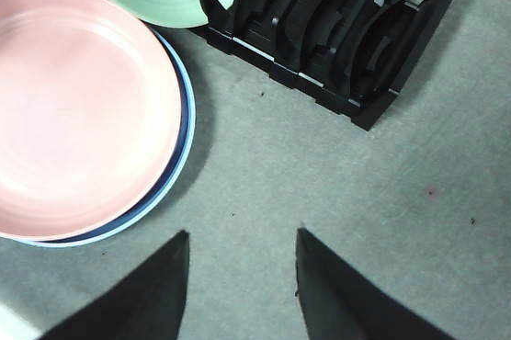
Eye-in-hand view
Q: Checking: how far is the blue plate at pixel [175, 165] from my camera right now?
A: 32.7 centimeters.
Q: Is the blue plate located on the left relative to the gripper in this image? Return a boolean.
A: True
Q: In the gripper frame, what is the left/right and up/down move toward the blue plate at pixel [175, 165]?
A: 5.3 centimeters to the left, 6.3 centimeters down.
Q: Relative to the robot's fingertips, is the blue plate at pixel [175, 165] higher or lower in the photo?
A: Higher.
